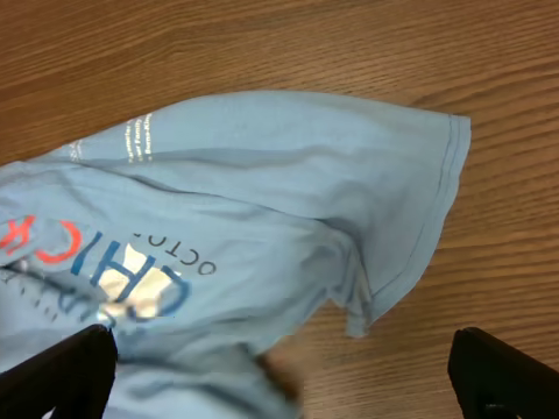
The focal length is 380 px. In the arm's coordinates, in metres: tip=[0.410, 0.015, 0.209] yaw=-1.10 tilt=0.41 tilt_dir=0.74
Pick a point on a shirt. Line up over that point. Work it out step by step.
Shirt: at (261, 199)
Spot straight below the gripper: (314, 242)
Offset right in the image ≈ -0.043 m
Offset up in the image ≈ 0.034 m
Image right, in the arm's axes = (cos(yaw), sin(yaw)) = (cos(-1.10), sin(-1.10)) = (0.454, -0.891)
Image up, in the arm's axes = (-sin(yaw), cos(yaw)) = (0.891, 0.454)
Move = offset right × image right + offset up × image up = -0.043 × (0.454, -0.891) + 0.034 × (0.891, 0.454) = (0.011, 0.054) m
Target = tip + move = (0.410, 0.015) + (0.011, 0.054) = (0.421, 0.069) m
Distance to move = √(0.011² + 0.054²) = 0.055 m
Lined up to begin with (within 0.02 m)? 0.055 ≥ 0.02, so no
